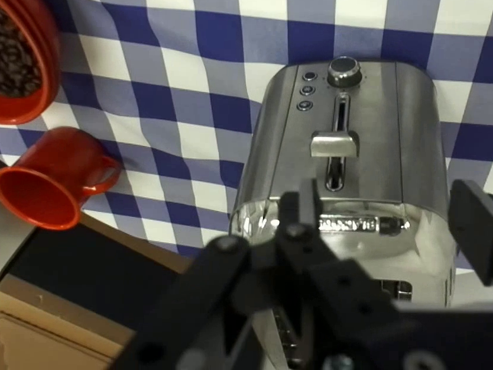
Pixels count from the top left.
Seen from the camera, the knob seen at (344, 73) lies at a depth of 12.5 inches.
The true width of the knob seen at (344, 73) is 1.0 inches.
The camera is separated from the red mug seen at (67, 150) by 18.1 inches.
The camera is separated from the lever seen at (334, 145) by 10.1 inches.
The vector from the knob seen at (344, 73) to the lever seen at (334, 145) has a length of 3.2 inches.
